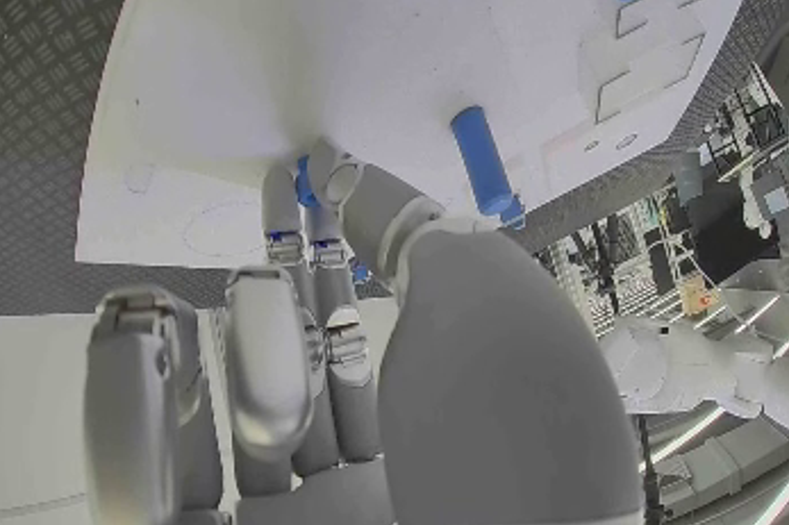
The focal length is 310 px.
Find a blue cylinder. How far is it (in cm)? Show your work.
Location: (492, 189)
Edges: (465, 109), (499, 212)
Size in the image = √((499 − 465)² + (212 − 109)²) = 108 px
Actual size ≈ 4.2 cm
Distance from the camera = focal length × actual size / size in the image = 310 × 4.2 / 108 = 12.1 cm
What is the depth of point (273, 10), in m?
0.071
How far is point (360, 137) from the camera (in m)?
0.139
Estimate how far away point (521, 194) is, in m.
0.272
